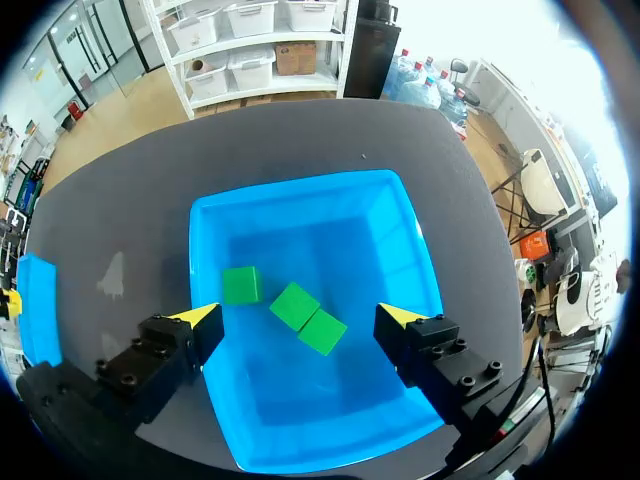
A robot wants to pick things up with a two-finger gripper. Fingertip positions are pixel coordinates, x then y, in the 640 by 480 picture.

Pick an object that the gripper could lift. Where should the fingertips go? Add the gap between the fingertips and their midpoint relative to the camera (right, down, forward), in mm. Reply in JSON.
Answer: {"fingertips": [[287, 339], [327, 296]], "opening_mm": 54, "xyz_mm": [0, 76, 178]}

